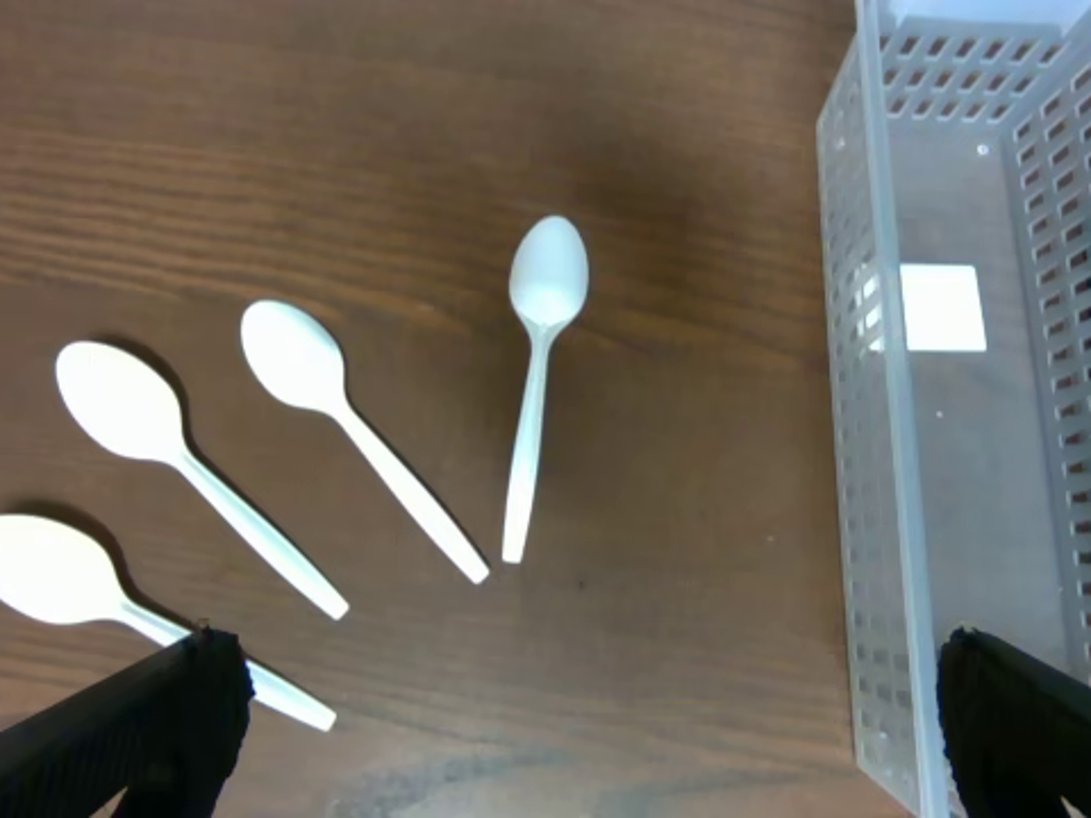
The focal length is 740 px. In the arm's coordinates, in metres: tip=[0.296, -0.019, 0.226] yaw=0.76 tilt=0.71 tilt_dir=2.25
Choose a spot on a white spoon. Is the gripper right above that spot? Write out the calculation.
White spoon: pixel (121, 401)
Going straight down, the gripper lands at: (542, 622)
Offset right in the image ≈ -0.191 m
Offset up in the image ≈ 0.093 m
Image right, in the arm's axes = (cos(yaw), sin(yaw)) = (cos(0.76), sin(0.76)) = (0.725, 0.689)
Image up, in the arm's axes = (-sin(yaw), cos(yaw)) = (-0.689, 0.725)
Move = offset right * image right + offset up * image up = -0.191 * (0.725, 0.689) + 0.093 * (-0.689, 0.725) = (-0.203, -0.064) m
Goal = tip + move = (0.296, -0.019) + (-0.203, -0.064) = (0.093, -0.083) m
Distance to move = sqrt((-0.203)^2 + (-0.064)^2) = 0.213 m
Lined up (within 0.02 m)? 0.213 >= 0.02, so no
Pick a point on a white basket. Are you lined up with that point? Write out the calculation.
White basket: pixel (1046, 491)
Going straight down, the gripper lands at: (542, 622)
Offset right in the image ≈ 0.237 m
Offset up in the image ≈ 0.062 m
Image right, in the arm's axes = (cos(yaw), sin(yaw)) = (cos(0.76), sin(0.76)) = (0.725, 0.689)
Image up, in the arm's axes = (-sin(yaw), cos(yaw)) = (-0.689, 0.725)
Move = offset right * image right + offset up * image up = 0.237 * (0.725, 0.689) + 0.062 * (-0.689, 0.725) = (0.129, 0.208) m
Goal = tip + move = (0.296, -0.019) + (0.129, 0.208) = (0.425, 0.189) m
Distance to move = sqrt(0.129^2 + 0.208^2) = 0.245 m
Lined up (within 0.02 m)? 0.245 >= 0.02, so no
